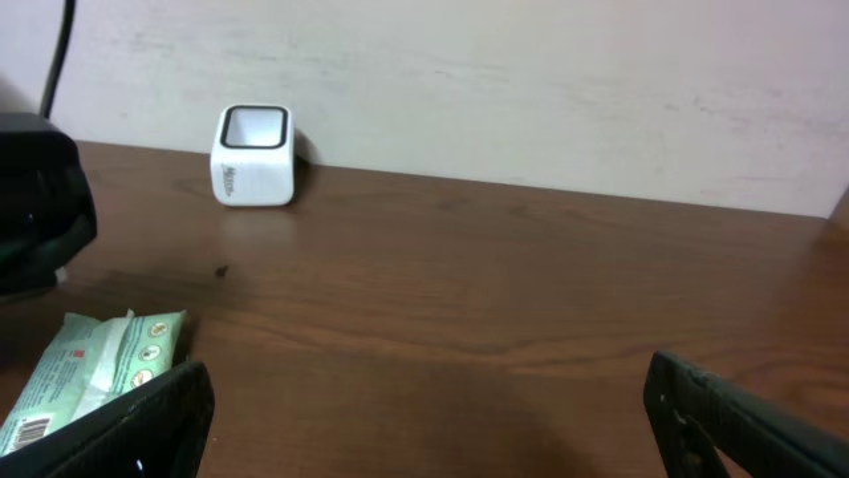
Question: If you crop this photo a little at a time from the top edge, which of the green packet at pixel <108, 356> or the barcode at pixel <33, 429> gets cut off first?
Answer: The green packet

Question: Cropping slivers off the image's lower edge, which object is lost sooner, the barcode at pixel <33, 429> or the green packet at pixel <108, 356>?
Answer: The barcode

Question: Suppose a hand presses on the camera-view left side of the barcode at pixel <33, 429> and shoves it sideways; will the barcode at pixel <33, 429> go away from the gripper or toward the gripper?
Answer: Toward the gripper

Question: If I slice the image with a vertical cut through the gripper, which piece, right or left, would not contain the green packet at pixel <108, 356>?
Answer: Right

